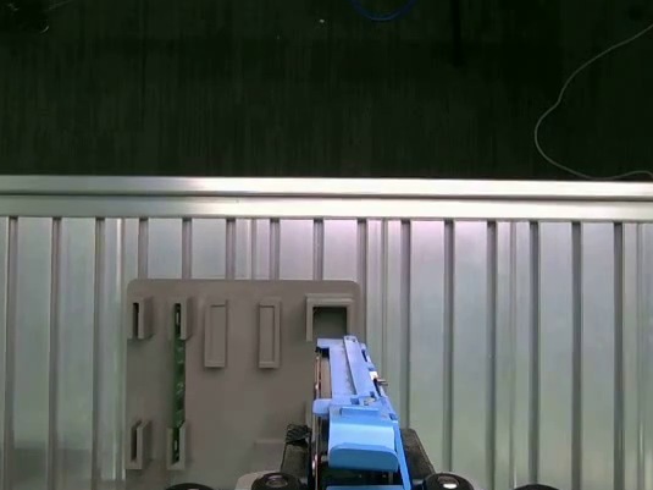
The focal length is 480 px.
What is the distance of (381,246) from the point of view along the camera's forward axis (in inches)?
17.39

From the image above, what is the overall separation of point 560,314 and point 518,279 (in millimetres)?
52

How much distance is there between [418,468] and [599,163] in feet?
4.548

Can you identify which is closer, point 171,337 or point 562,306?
point 171,337

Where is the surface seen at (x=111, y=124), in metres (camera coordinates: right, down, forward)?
(-0.562, -0.316, 1.248)

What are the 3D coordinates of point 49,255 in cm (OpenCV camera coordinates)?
(-25.1, 1.0, 43.3)

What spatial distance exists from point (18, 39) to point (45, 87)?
14.5 cm

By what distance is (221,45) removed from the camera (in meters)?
1.256

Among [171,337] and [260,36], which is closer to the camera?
[171,337]

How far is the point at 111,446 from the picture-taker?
433 mm

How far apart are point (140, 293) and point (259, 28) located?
1041 mm

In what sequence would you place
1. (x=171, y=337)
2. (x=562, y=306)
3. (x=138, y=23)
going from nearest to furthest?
(x=171, y=337) < (x=562, y=306) < (x=138, y=23)

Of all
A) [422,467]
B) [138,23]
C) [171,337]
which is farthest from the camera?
[138,23]

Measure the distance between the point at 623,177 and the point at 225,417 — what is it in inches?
50.34

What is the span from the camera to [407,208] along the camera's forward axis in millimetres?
442

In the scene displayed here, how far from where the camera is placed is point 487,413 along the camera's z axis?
443mm

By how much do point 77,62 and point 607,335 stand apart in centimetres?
133.8

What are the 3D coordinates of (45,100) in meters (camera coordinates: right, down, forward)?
(-0.736, -0.377, 1.245)

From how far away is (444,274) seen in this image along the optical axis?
1.457 ft

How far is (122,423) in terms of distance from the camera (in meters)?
0.433

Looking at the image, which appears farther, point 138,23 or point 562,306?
point 138,23

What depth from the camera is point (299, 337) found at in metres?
0.426

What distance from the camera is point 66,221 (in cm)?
43.3
